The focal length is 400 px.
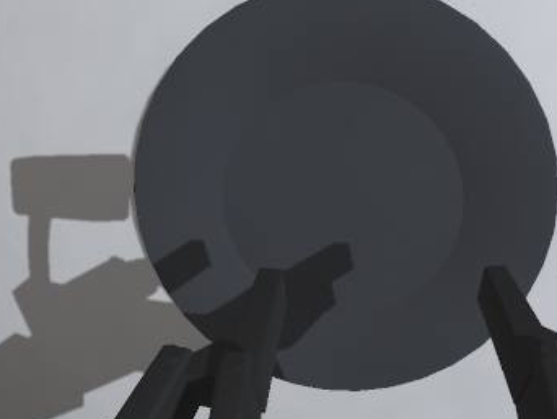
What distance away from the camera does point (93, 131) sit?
0.192m

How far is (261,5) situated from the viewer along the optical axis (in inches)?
5.58

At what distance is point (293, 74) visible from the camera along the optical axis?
6.09 inches

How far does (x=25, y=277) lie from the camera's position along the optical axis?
23.9 cm

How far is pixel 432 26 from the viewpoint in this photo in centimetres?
13.1

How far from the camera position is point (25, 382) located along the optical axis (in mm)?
284

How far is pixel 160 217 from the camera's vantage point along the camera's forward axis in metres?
0.181

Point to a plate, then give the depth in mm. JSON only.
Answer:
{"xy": [346, 178], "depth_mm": 165}

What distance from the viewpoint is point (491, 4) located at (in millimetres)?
132

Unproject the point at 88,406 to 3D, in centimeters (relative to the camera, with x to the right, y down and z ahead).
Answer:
(-15.4, 15.6, 26.7)

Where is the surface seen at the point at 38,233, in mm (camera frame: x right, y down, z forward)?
(-154, 19, 223)
